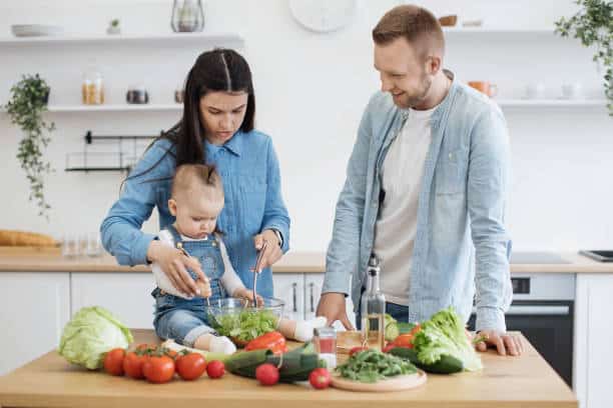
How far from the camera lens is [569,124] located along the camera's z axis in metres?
4.16

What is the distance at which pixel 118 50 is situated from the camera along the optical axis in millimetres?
4234

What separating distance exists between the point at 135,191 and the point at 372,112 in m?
0.73

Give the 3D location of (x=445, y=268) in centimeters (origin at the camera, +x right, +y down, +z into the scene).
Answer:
(39, 18, 220)

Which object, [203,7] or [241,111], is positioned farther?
[203,7]

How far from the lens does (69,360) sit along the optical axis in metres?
1.79

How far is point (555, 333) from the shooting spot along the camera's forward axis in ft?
11.9

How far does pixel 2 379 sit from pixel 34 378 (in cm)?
7

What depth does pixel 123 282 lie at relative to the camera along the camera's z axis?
3709mm

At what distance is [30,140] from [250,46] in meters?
1.27

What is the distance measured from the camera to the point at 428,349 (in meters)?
1.72

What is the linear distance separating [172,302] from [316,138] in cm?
223

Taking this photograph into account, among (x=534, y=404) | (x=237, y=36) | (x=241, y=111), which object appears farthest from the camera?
(x=237, y=36)

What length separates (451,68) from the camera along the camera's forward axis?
4.13 meters

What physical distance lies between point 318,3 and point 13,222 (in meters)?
2.05

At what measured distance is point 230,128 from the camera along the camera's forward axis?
2.14 m

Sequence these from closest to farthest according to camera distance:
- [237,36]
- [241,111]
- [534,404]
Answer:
[534,404]
[241,111]
[237,36]

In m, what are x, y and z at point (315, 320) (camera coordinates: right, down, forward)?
(0.02, 0.31, 2.07)

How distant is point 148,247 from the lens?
2.01 meters

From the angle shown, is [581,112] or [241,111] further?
[581,112]

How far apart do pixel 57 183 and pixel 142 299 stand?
3.33ft

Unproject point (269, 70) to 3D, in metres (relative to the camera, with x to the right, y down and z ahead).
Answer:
(-0.19, -0.71, 4.20)
